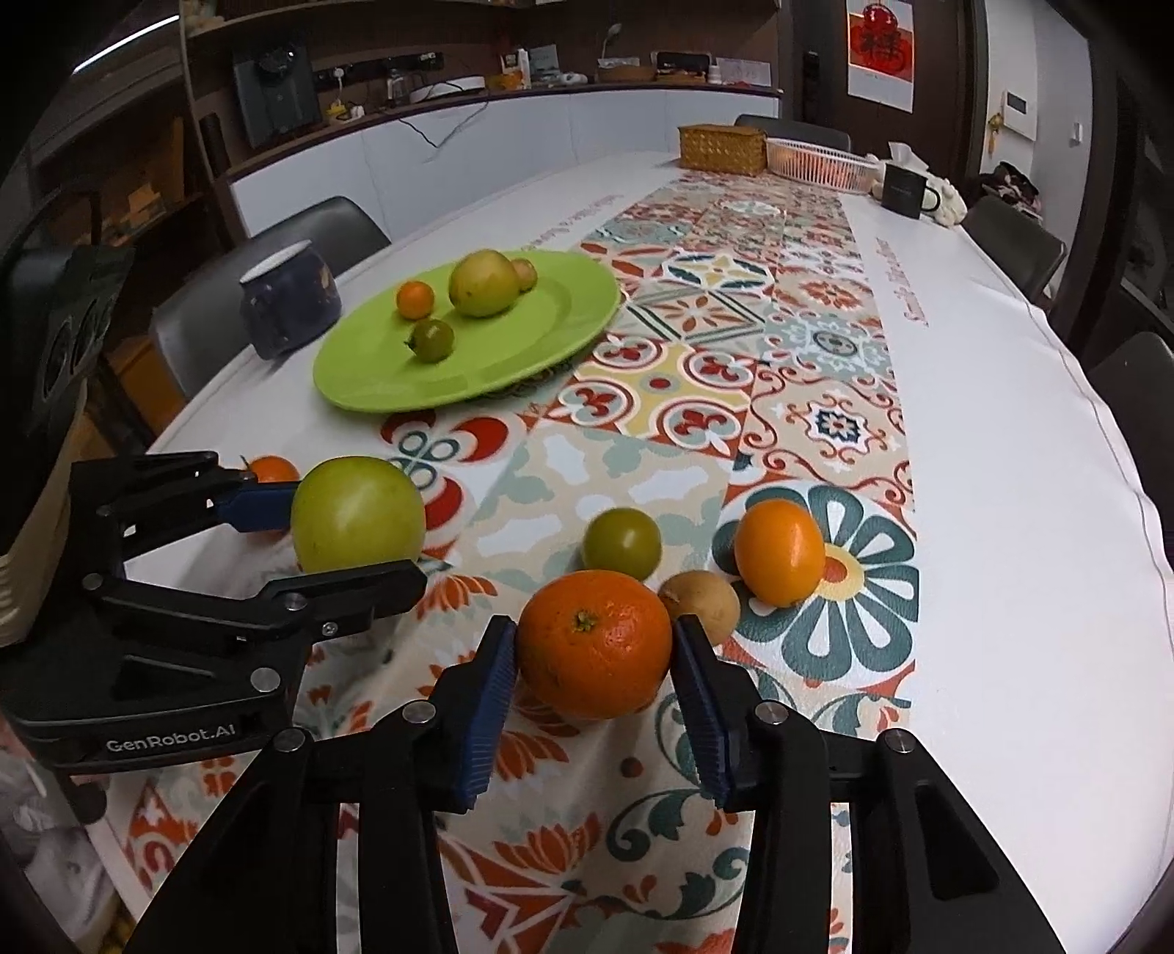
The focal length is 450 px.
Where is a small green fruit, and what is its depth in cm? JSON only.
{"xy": [621, 544], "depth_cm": 15.0}
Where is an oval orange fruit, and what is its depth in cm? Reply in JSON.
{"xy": [779, 552], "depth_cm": 13.9}
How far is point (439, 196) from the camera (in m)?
1.057
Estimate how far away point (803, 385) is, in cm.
23.2
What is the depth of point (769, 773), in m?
0.062
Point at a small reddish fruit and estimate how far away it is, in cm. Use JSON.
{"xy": [524, 274], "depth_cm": 30.2}
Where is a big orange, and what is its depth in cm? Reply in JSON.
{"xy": [596, 641], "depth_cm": 10.0}
